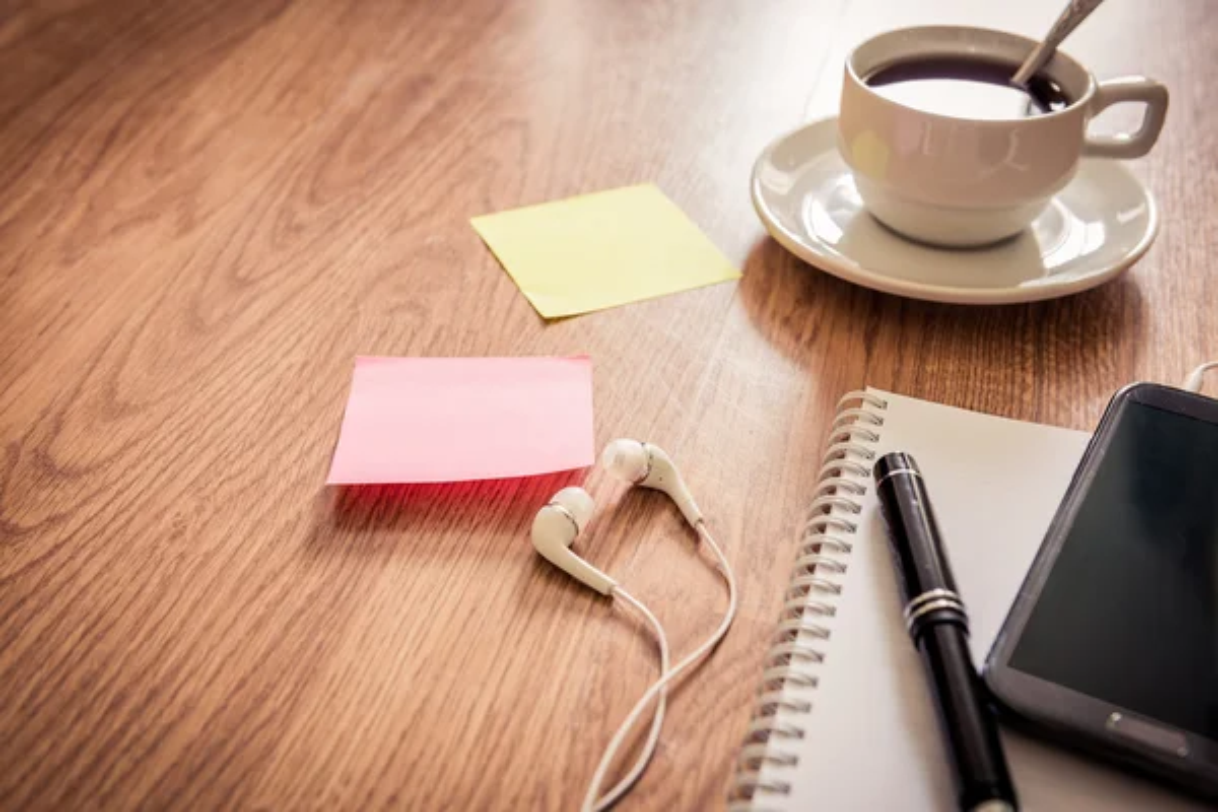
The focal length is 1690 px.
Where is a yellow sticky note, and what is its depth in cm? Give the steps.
Position in the image: (601, 250)
Edge pixels: (488, 246), (739, 273)
Apparent size = √((739 - 488)² + (273 - 246)²) = 252 px
Real size ≈ 8.7 cm
Distance = focal length · real size / apparent size = 1690 · 8.7 / 252 = 58.3 cm
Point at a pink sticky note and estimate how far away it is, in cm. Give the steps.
Position in the image: (463, 419)
Edge pixels: (340, 433), (591, 409)
Apparent size = √((591 - 340)² + (433 - 409)²) = 252 px
Real size ≈ 7.6 cm
Distance = focal length · real size / apparent size = 1690 · 7.6 / 252 = 51.0 cm
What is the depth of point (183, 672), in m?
0.442
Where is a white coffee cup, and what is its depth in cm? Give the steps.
Position in the image: (977, 153)
Edge pixels: (839, 149), (1160, 124)
Apparent size = √((1160 - 839)² + (149 - 124)²) = 322 px
Real size ≈ 10.0 cm
Distance = focal length · real size / apparent size = 1690 · 10.0 / 322 = 52.5 cm
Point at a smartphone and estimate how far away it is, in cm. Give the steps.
Position in the image: (1127, 599)
Edge pixels: (1107, 758), (1156, 388)
Apparent size = √((1156 - 1107)² + (758 - 388)²) = 373 px
Real size ≈ 9.4 cm
Distance = focal length · real size / apparent size = 1690 · 9.4 / 373 = 42.6 cm
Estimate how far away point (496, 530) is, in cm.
47.7
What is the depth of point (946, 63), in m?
0.551
